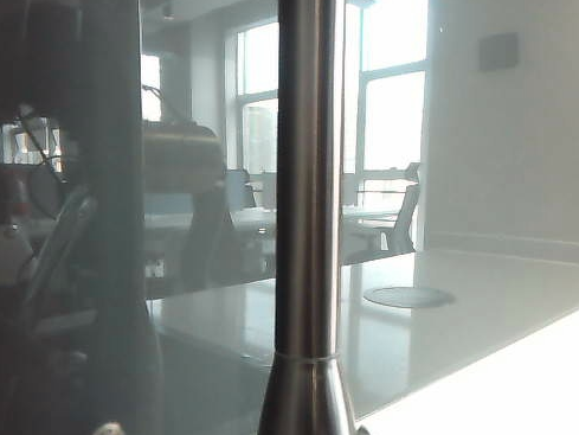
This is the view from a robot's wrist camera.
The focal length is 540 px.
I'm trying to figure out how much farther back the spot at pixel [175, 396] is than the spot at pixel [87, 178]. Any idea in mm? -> 36
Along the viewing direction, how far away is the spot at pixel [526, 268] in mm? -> 552
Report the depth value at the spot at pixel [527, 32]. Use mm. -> 517
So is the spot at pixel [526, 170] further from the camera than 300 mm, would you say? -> yes
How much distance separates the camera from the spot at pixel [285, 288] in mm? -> 183
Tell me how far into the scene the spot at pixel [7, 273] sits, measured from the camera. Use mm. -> 198
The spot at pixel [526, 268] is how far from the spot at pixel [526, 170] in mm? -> 101
